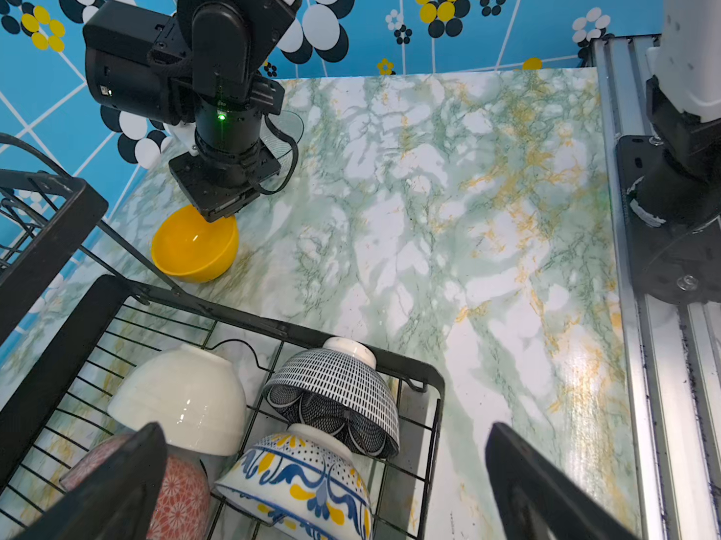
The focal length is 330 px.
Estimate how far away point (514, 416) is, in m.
0.29
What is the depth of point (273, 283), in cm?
42.2
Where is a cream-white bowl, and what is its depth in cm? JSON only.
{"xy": [183, 390], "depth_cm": 25.4}
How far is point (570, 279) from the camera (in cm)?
33.4
